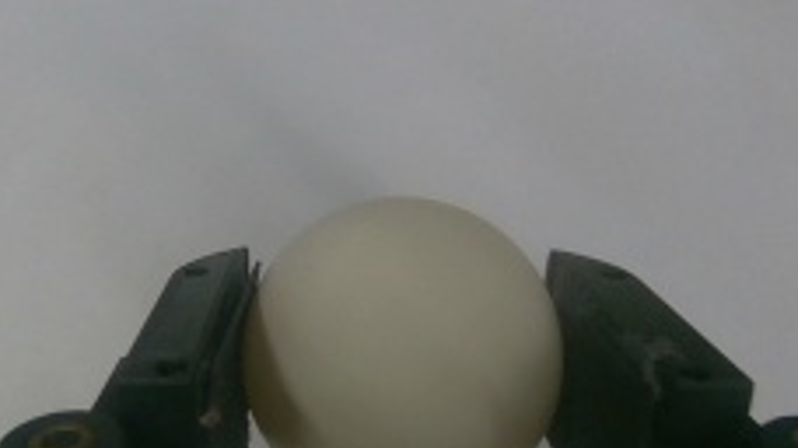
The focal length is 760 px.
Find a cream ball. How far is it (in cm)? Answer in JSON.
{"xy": [404, 358], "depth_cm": 8.4}
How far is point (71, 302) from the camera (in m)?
0.235
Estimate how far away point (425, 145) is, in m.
0.268
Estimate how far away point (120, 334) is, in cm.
23.3
